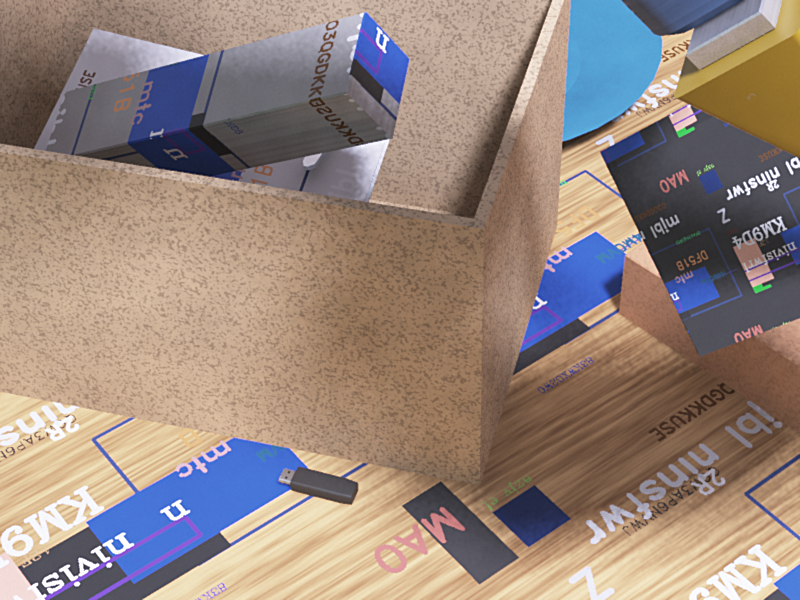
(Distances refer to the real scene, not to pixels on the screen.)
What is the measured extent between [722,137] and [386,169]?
468mm

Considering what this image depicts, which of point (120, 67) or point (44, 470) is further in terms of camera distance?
point (120, 67)

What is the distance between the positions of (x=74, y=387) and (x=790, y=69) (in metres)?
0.522

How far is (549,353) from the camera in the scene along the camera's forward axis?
0.828 metres

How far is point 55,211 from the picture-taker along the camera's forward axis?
0.709 meters

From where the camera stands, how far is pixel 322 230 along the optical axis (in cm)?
67.1

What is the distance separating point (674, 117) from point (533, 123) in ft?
0.941

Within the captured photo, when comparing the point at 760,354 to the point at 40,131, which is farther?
the point at 40,131

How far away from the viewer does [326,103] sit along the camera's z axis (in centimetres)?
66.4

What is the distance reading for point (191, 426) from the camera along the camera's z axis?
2.605 feet

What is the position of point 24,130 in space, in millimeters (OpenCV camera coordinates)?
(-212, -96, 866)

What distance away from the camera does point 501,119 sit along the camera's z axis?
0.851 metres

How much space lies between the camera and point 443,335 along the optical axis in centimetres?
69.7

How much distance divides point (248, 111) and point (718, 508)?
29.8 centimetres

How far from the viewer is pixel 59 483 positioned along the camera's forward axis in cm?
77.2

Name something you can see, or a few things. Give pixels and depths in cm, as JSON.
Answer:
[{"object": "box", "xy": [244, 103], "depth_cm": 68.9}]

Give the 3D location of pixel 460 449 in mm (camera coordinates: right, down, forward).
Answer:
(30, 73, 749)

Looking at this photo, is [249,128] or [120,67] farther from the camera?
[120,67]
